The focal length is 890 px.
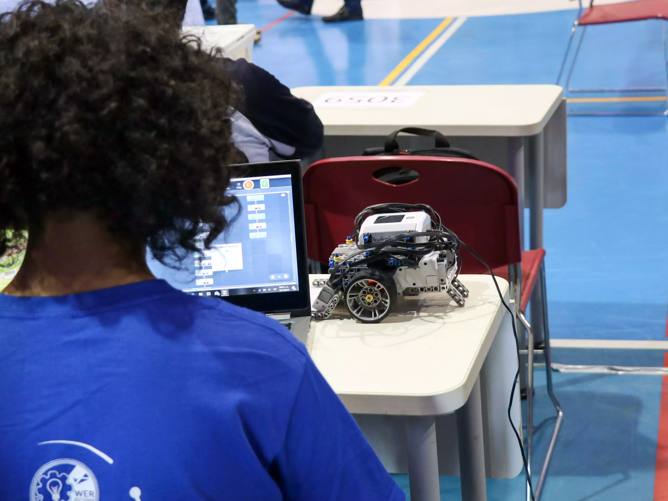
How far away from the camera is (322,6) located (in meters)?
9.63

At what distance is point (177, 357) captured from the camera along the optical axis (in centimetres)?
75

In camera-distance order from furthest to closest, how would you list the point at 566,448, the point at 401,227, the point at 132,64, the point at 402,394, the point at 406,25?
the point at 406,25, the point at 566,448, the point at 401,227, the point at 402,394, the point at 132,64

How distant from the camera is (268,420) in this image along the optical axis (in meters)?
0.77

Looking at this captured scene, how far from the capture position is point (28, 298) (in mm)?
772

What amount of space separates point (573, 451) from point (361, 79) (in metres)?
4.35

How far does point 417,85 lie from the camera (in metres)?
4.18

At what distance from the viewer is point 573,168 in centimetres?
460

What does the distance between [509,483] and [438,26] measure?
6.47m

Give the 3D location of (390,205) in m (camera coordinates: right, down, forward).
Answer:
(0.12, -0.09, 1.84)

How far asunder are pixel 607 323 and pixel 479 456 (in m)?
1.56

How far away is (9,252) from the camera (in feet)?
2.91

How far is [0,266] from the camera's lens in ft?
3.29

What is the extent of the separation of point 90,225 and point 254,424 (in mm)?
222

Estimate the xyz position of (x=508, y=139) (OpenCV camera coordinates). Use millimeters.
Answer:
(521, -330, 2671)

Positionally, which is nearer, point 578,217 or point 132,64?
point 132,64

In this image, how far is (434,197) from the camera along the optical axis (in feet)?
7.11

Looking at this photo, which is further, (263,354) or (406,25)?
(406,25)

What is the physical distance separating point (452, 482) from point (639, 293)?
4.20 ft

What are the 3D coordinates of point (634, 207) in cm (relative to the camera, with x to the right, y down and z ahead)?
(136, -19, 406)

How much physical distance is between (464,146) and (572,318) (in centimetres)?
83

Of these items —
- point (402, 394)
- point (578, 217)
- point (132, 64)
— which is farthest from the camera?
point (578, 217)

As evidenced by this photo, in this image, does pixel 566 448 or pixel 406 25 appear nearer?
pixel 566 448
